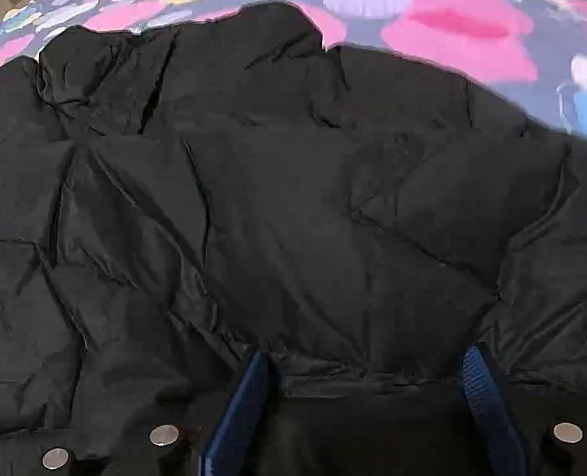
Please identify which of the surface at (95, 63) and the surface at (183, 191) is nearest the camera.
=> The surface at (183, 191).
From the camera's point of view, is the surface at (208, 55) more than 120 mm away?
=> Yes.
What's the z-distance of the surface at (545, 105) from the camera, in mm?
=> Roughly 211 mm.
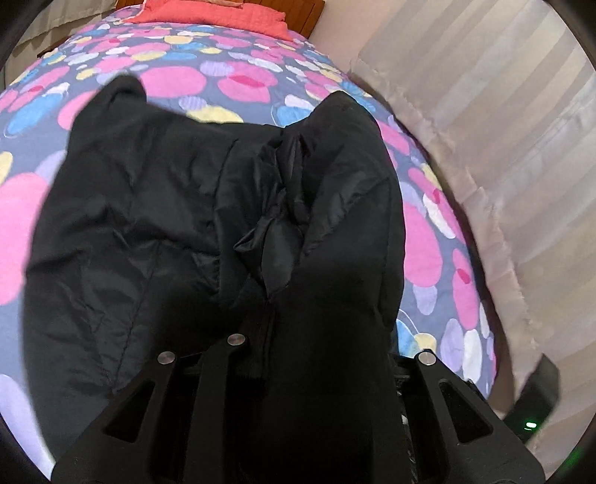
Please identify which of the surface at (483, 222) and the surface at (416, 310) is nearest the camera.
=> The surface at (416, 310).
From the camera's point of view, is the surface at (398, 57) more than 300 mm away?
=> Yes.
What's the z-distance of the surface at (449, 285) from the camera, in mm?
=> Roughly 348 mm.
